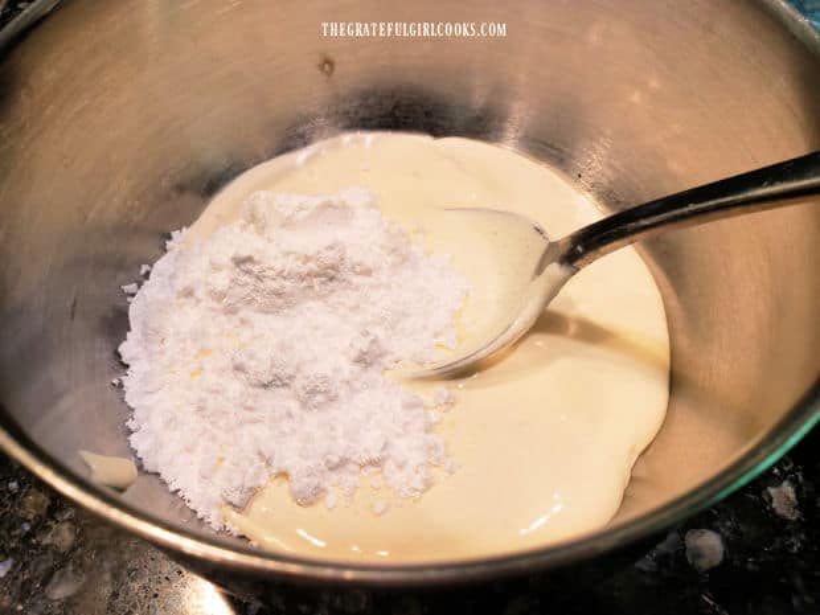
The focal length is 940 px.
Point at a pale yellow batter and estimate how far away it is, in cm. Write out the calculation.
Pixel: (512, 408)
Edges: (449, 142), (520, 546)
Apparent size = sqrt((520 - 449)**2 + (546 - 142)**2) = 410 px
Real size ~ 9.3 cm
Distance = focal length * real size / apparent size = 940 * 9.3 / 410 = 21.3 cm
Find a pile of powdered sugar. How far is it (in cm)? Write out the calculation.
Pixel: (288, 352)
Edges: (135, 447), (447, 257)
Apparent size = sqrt((447 - 135)**2 + (447 - 257)**2) = 365 px
Real size ~ 8.2 cm
Distance = focal length * real size / apparent size = 940 * 8.2 / 365 = 21.1 cm
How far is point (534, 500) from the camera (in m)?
0.198
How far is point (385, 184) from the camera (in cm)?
25.2
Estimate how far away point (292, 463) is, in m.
0.196
